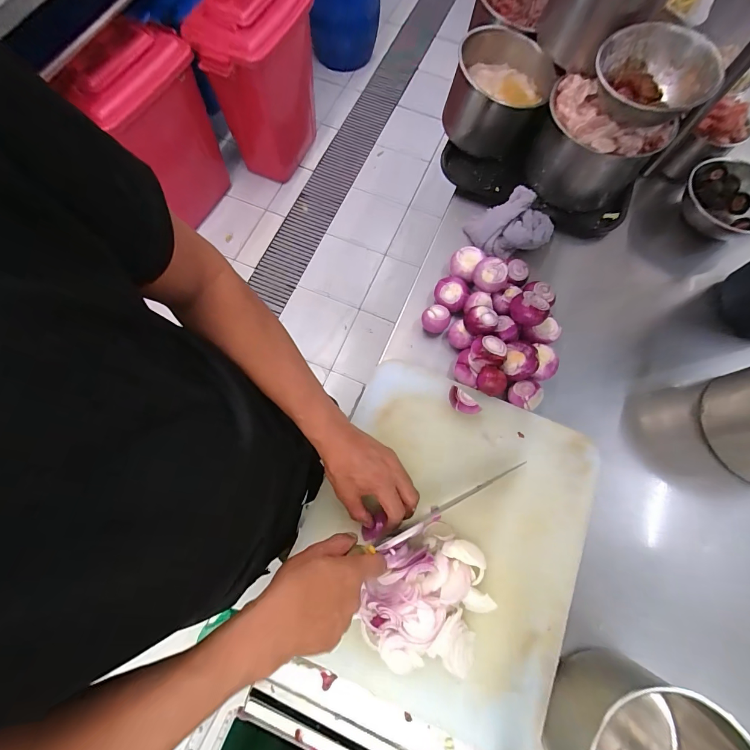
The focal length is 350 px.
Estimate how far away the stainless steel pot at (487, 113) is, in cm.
64.7
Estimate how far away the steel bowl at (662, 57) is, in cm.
49.7
